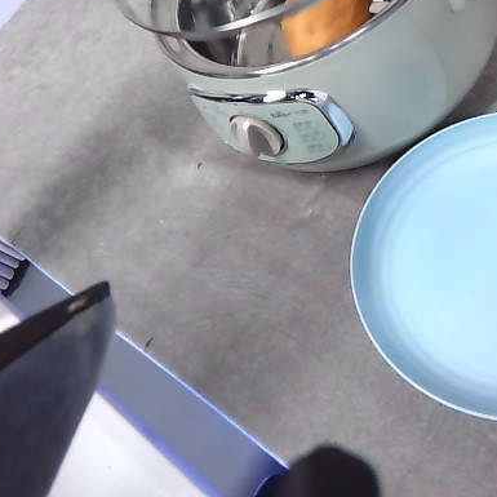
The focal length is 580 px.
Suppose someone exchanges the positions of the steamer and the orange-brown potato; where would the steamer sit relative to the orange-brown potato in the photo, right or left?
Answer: Left.
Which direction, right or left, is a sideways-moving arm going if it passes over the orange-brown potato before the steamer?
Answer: Right.
